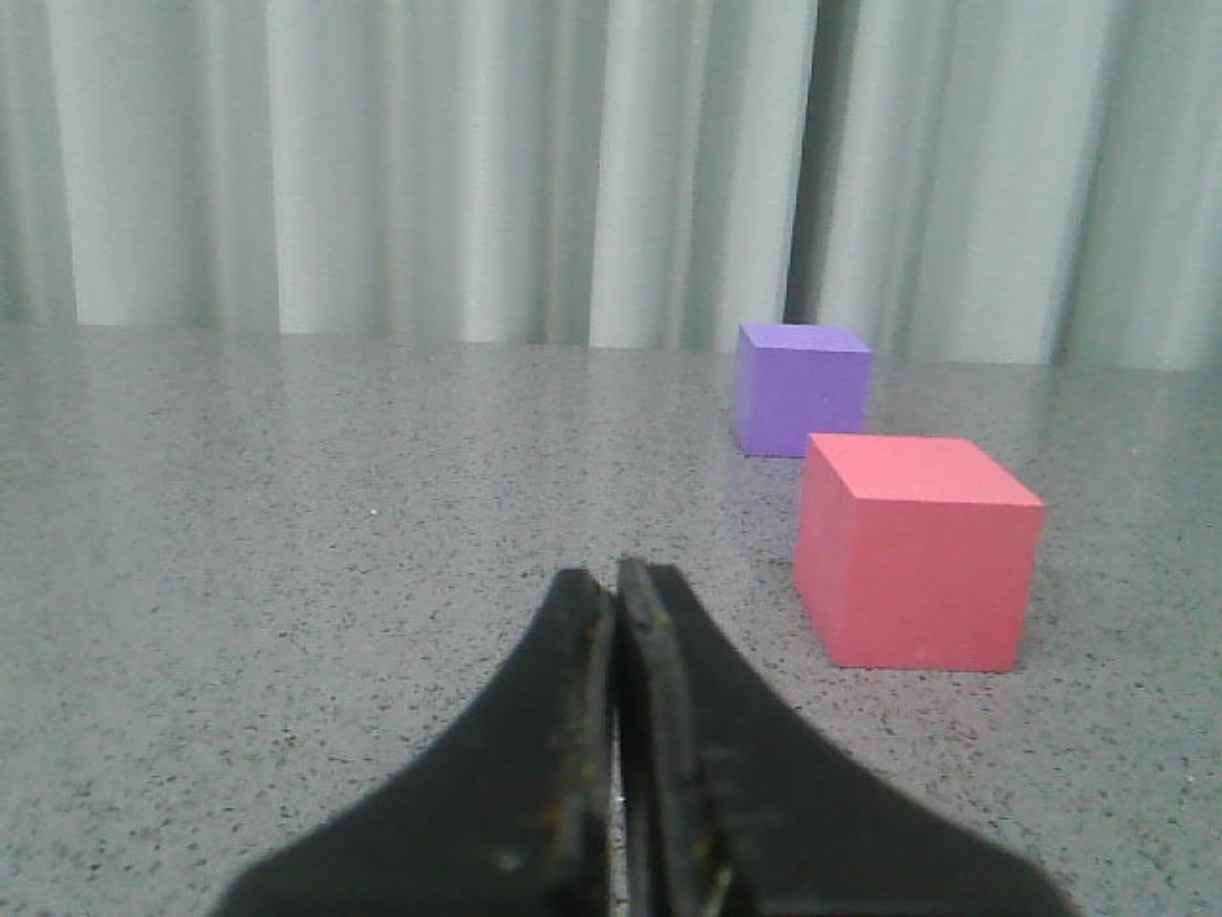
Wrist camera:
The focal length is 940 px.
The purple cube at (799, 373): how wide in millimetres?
66

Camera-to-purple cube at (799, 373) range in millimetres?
478

